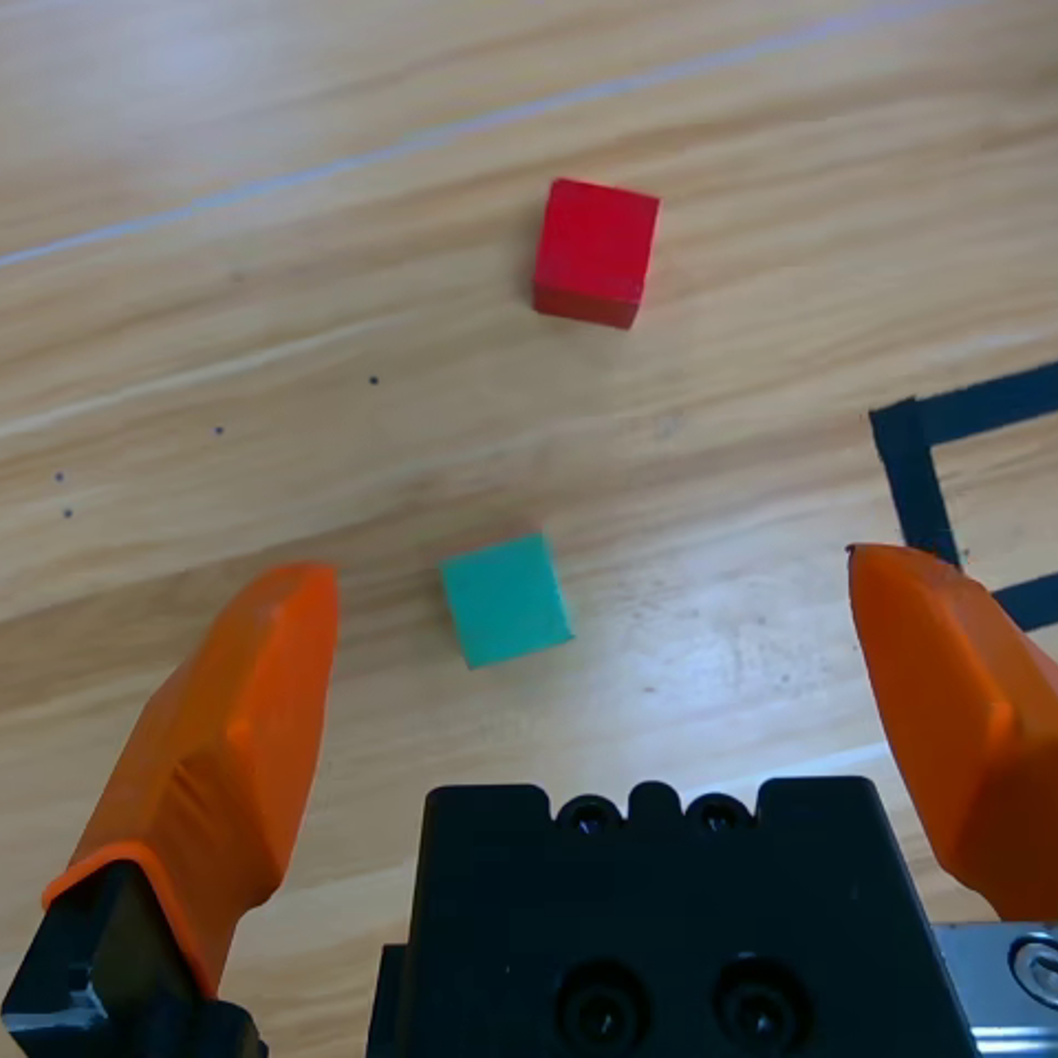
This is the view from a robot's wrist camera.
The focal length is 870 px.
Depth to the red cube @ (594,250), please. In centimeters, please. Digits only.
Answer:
31
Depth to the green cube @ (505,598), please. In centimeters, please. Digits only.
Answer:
31
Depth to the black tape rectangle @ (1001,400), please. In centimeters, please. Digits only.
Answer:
35
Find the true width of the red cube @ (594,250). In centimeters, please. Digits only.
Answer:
4
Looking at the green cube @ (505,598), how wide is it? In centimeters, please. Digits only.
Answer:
4
